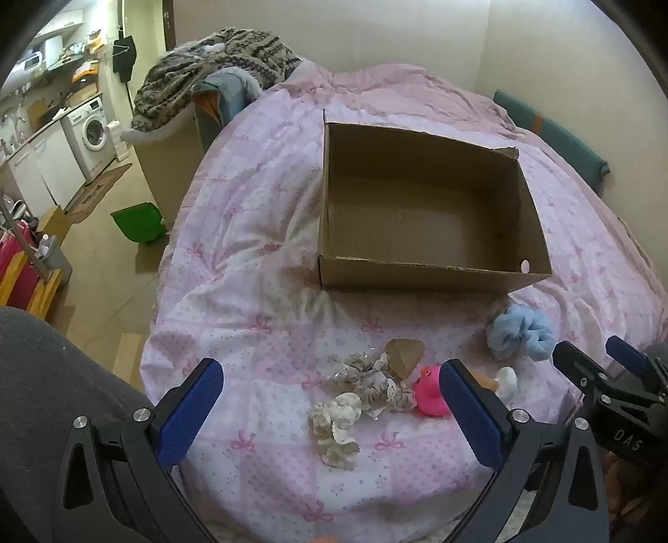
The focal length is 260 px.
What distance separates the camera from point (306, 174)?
0.439m

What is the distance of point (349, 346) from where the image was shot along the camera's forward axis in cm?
25.9

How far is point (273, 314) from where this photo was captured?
0.275 metres

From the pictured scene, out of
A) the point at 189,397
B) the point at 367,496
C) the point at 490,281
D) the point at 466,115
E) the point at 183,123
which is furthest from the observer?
the point at 466,115

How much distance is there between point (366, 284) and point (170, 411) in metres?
0.245

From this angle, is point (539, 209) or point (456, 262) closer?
point (456, 262)

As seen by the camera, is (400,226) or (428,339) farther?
(400,226)

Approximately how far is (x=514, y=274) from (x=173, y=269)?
415 millimetres

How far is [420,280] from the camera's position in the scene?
0.859ft

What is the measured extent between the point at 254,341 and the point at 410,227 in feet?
0.821

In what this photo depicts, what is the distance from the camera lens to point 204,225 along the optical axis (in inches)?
13.36

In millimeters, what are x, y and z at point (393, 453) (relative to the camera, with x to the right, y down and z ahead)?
(52, 143, 178)

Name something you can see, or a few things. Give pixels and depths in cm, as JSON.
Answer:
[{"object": "beige scrunchies", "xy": [358, 393], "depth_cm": 20.9}, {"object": "bedspread", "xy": [250, 217], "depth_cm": 35.7}, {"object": "empty box", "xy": [421, 267], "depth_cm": 22.4}]

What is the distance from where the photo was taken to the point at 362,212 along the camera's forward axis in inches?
13.68

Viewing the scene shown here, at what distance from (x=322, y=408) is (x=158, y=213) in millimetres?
1062

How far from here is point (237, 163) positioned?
0.393m

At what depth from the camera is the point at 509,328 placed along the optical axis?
0.209 meters

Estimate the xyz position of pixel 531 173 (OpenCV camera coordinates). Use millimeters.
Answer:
(655, -360, 593)
